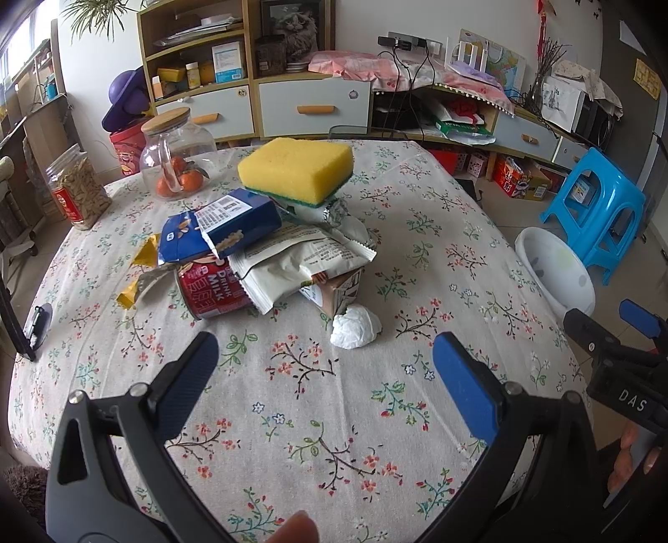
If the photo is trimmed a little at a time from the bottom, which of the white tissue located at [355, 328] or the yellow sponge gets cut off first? the white tissue
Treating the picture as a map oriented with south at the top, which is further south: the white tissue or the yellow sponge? the yellow sponge
